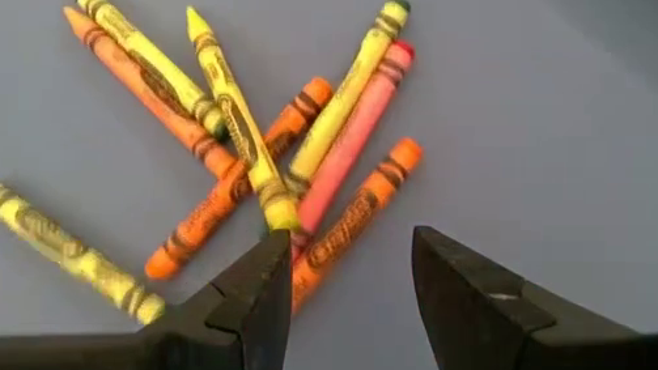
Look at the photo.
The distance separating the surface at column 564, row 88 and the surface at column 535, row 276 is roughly sixty-one millimetres.
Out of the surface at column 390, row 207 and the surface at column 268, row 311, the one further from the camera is the surface at column 390, row 207.
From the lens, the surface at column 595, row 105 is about one hundred thirty-eight millimetres away.
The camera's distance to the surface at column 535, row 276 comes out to one hundred twenty-nine millimetres.
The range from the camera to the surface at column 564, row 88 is one hundred forty millimetres.
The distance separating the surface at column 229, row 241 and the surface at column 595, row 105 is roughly one hundred twenty-four millimetres.
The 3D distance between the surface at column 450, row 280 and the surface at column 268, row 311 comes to thirty-five millimetres.
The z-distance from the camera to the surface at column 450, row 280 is eighty-three millimetres.
